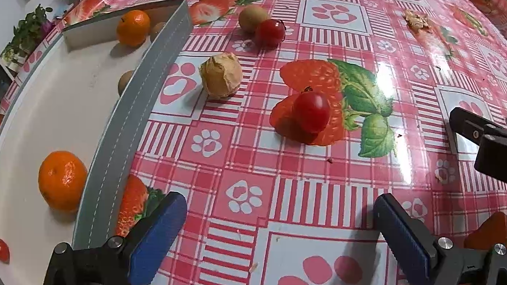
Q: For my lab report, what is the width of the husked fruit near (220,76)?
A: 28 millimetres
Q: For the log: distance between the brown round fruit near (253,19) and the husked fruit near (220,76)?
A: 75 millimetres
Q: Between the brown round fruit near (253,19) and the husked fruit near (220,76), which is nearer the lens?
A: the husked fruit
